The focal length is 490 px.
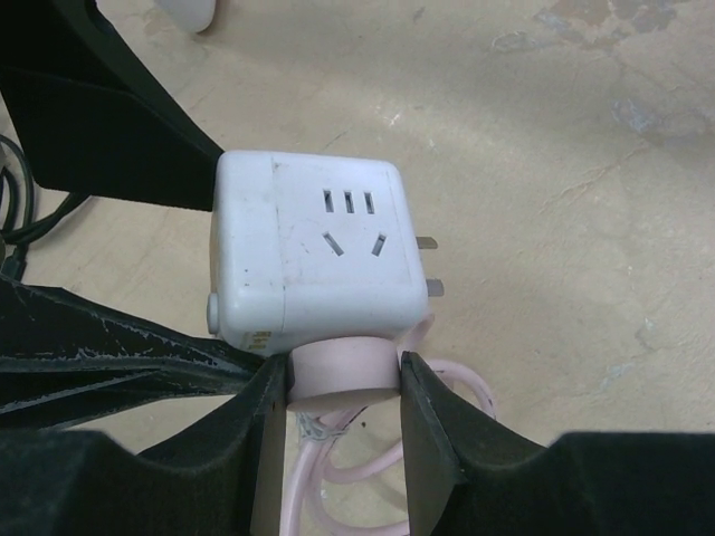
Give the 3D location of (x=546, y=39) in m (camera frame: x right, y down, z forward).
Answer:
(0.106, -0.128, 0.274)

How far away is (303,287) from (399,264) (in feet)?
0.096

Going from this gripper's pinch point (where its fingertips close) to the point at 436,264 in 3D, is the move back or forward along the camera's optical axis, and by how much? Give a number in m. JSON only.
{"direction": "forward", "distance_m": 0.122}

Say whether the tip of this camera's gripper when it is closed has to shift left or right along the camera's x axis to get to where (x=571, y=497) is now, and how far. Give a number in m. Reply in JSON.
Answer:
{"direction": "right", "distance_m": 0.021}

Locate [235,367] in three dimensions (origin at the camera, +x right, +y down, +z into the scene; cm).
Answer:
(-3.4, 2.8, 13.3)

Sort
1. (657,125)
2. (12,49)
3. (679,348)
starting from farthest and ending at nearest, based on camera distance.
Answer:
(657,125)
(679,348)
(12,49)

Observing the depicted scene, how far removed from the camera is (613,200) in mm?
248

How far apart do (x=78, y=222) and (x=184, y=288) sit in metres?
0.112

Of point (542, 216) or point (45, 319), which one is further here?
point (542, 216)

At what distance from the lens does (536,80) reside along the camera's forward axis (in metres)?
0.271

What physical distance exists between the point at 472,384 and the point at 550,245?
8.3 cm

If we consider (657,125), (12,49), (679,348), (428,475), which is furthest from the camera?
(657,125)

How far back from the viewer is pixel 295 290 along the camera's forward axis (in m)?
0.125

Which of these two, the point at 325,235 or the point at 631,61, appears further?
the point at 631,61

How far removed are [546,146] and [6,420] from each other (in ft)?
0.850

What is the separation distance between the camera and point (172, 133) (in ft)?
0.461

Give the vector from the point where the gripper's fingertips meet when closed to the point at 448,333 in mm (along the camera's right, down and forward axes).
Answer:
(52, 7, 113)

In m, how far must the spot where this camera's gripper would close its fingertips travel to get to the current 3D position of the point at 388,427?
0.130

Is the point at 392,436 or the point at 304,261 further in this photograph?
the point at 392,436

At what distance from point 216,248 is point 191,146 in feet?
0.116

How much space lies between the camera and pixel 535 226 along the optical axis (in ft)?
0.844

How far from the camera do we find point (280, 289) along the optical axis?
0.124 metres

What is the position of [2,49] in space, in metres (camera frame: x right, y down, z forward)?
(-0.087, -0.054, 0.117)

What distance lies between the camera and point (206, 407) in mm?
299

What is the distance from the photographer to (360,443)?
265mm

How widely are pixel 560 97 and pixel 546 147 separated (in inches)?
1.16

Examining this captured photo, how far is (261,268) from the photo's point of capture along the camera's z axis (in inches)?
4.92
